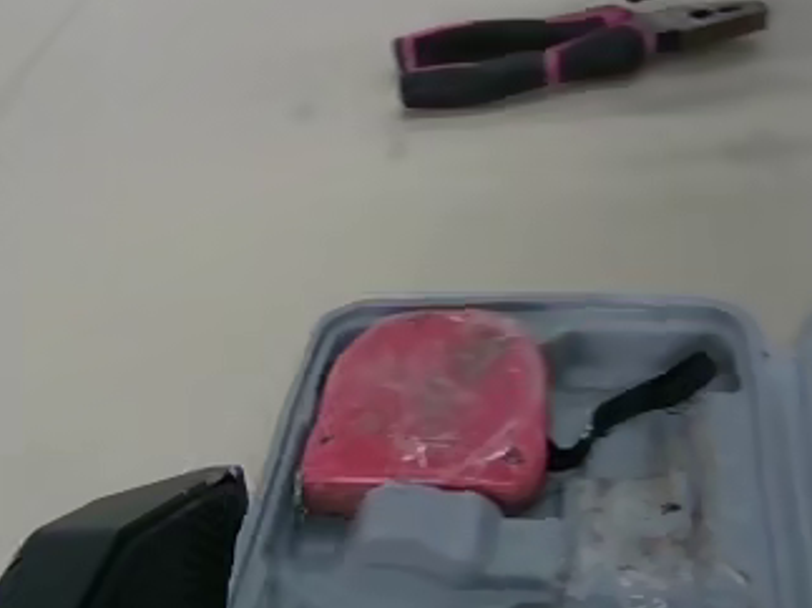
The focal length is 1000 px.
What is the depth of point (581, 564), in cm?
22.3
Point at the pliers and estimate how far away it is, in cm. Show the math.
Location: (463, 64)
Edges: (400, 73), (759, 28)
Size in pixels = √((759 - 400)² + (73 - 28)²) = 362 px
True size ≈ 14.7 cm
Depth = focal length × true size / size in pixels = 1000 × 14.7 / 362 = 40.6 cm
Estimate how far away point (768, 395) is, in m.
0.25
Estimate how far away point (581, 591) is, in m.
0.22
